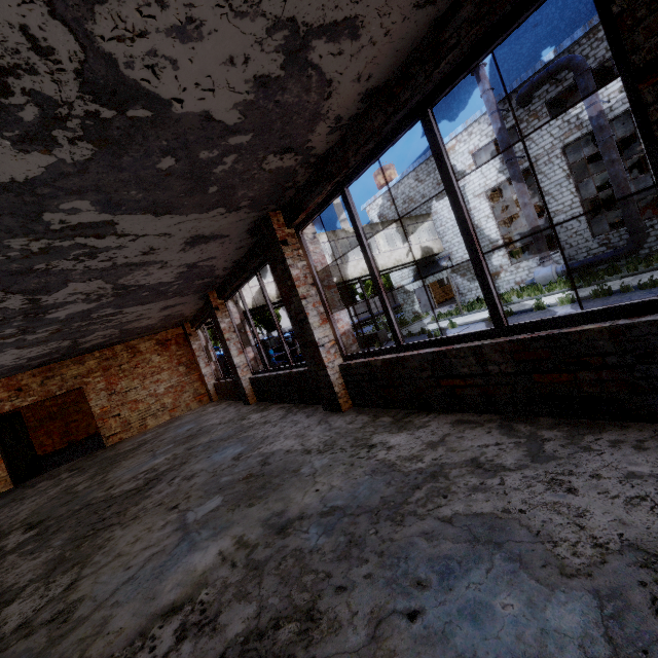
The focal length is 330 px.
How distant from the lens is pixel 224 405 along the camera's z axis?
34.4 feet

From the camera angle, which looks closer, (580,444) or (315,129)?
(580,444)

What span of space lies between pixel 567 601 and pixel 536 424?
5.24ft

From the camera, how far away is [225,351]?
9055 millimetres

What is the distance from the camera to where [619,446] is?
6.81ft

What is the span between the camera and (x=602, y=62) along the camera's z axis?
50.6 ft

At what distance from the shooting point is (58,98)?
6.50 feet

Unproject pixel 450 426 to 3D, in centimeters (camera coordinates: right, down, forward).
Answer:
(119, 95, 322)

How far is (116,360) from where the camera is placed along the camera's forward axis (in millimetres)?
11688

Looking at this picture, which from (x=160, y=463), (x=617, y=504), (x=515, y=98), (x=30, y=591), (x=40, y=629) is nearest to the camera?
(x=617, y=504)

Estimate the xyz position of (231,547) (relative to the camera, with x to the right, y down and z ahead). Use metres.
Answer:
(-0.75, 1.69, 2.54)

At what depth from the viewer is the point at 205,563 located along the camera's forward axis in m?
2.46

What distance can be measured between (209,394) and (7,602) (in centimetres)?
998

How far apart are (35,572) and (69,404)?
1821cm

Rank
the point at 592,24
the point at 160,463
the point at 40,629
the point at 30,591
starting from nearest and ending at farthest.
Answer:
the point at 40,629
the point at 30,591
the point at 160,463
the point at 592,24

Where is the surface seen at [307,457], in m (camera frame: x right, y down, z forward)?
(-0.24, 1.47, 3.77)

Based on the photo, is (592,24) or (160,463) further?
(592,24)

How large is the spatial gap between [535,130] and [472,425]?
21786 millimetres

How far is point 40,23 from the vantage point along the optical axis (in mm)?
1581

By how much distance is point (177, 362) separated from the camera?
12680mm

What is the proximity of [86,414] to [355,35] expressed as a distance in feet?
71.8

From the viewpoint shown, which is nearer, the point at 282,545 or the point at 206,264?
the point at 282,545

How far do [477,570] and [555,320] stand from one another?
188 cm
